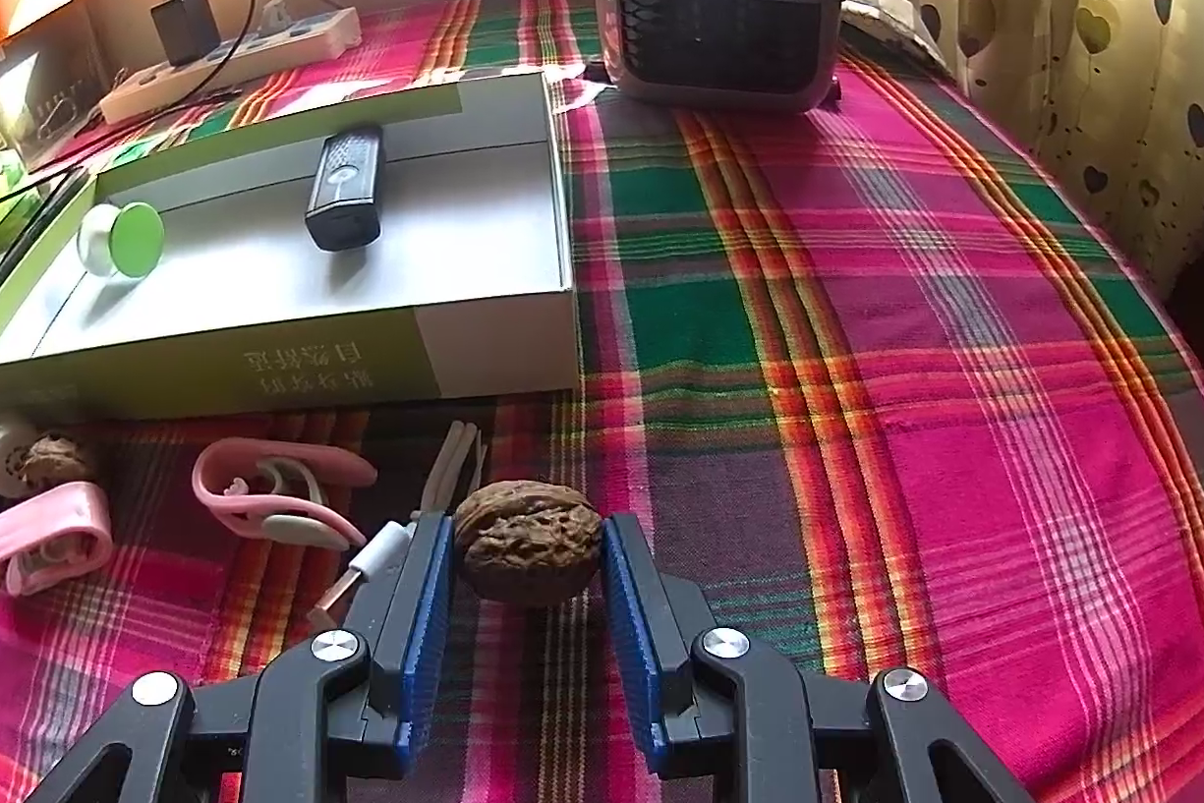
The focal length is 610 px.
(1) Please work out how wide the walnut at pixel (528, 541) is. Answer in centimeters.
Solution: approx. 2.8 cm
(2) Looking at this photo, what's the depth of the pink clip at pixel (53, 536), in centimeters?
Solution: approx. 12.7 cm
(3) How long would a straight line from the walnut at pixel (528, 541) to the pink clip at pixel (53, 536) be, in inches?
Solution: approx. 5.2 in
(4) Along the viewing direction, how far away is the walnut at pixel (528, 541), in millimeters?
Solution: approx. 110 mm
